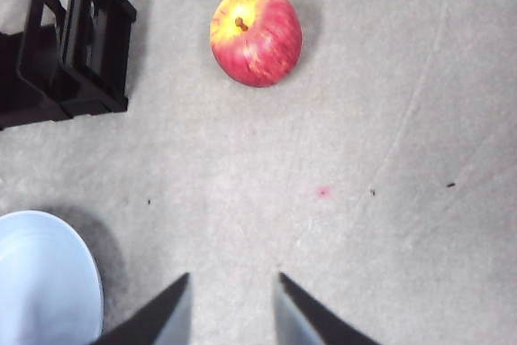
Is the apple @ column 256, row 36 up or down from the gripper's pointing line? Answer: You'd move up.
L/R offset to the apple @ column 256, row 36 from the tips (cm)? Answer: About 1.6 centimeters to the right.
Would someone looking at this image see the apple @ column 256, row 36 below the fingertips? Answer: No.
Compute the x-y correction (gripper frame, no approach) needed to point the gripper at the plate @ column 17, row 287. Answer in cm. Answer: Move 22.0 centimeters to the left and 15.6 centimeters down.
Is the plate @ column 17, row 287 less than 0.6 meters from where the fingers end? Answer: yes
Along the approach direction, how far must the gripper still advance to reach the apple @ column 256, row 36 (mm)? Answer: I'd say 222 millimeters.
